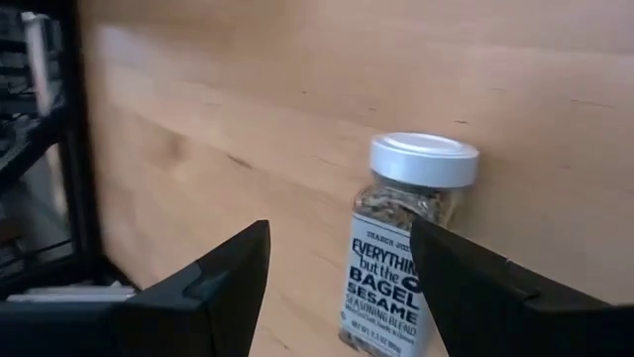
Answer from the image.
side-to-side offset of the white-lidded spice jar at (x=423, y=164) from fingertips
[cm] right by 3.0
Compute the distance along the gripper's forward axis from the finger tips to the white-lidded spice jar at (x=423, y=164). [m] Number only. 0.022
